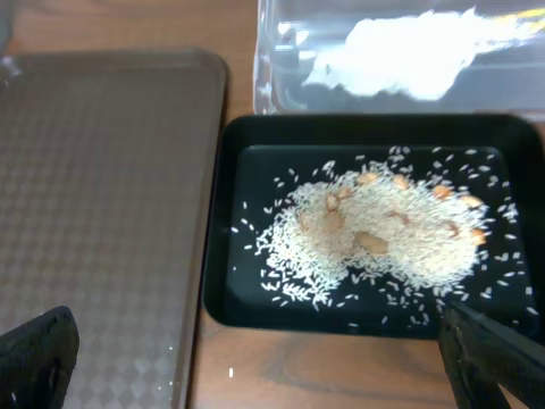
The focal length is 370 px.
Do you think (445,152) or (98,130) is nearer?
(445,152)

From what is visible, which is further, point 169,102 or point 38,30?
point 38,30

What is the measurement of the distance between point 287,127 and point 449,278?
0.190 metres

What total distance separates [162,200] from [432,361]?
0.270m

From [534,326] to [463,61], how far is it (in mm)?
242

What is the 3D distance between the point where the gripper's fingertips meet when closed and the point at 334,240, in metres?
0.237

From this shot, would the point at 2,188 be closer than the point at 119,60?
Yes

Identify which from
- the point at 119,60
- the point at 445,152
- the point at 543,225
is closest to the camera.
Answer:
the point at 543,225

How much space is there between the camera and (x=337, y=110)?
0.368 m

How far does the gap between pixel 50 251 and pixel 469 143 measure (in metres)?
0.409

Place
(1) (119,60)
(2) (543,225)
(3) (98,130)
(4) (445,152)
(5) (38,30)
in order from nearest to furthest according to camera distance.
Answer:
1. (2) (543,225)
2. (4) (445,152)
3. (3) (98,130)
4. (1) (119,60)
5. (5) (38,30)

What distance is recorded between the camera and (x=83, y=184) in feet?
1.197

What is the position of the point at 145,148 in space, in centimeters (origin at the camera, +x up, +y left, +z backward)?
(5.9, 13.2, -37.7)

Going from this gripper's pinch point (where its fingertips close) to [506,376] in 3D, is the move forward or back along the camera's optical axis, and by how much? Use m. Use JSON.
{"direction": "back", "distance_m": 0.020}

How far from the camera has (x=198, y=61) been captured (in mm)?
409

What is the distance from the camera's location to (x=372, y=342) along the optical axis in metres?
0.300

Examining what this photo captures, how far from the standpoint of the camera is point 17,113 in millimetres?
404

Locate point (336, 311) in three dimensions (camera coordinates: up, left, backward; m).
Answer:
(-0.089, -0.052, -0.308)

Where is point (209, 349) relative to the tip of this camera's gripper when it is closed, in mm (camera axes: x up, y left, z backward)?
(-86, 47, -209)

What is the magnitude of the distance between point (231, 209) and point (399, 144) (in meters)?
0.171

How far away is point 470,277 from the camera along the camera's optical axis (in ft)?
1.023

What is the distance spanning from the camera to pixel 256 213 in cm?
34.4

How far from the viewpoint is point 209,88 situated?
0.400 m

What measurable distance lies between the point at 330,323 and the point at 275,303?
48 millimetres

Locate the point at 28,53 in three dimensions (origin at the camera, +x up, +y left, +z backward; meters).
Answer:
(0.181, 0.292, -0.421)

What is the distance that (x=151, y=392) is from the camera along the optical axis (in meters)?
0.292

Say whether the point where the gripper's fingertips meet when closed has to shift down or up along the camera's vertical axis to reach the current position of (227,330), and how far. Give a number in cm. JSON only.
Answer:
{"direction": "down", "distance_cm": 7.1}
